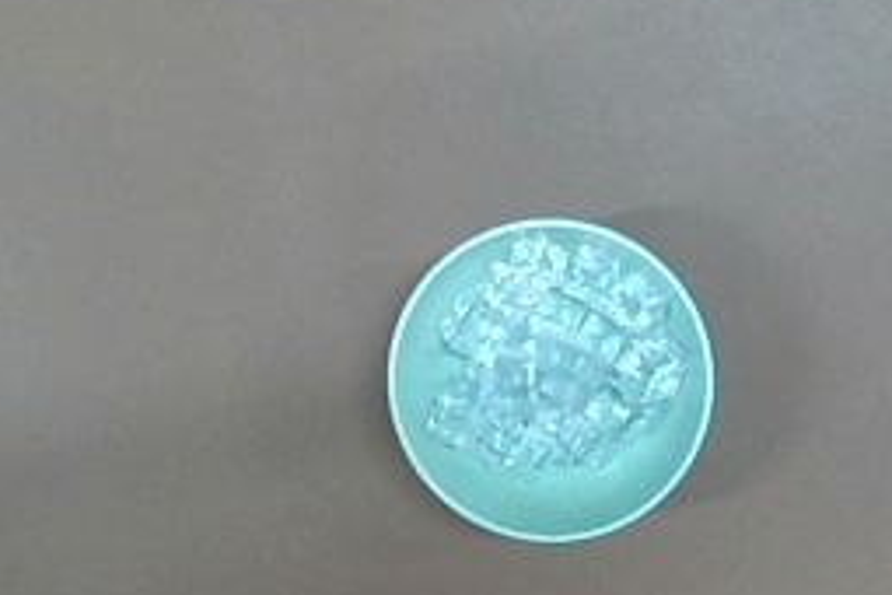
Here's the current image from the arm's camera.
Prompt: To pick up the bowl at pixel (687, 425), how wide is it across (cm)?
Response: 13.9 cm

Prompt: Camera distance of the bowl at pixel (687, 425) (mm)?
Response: 578 mm

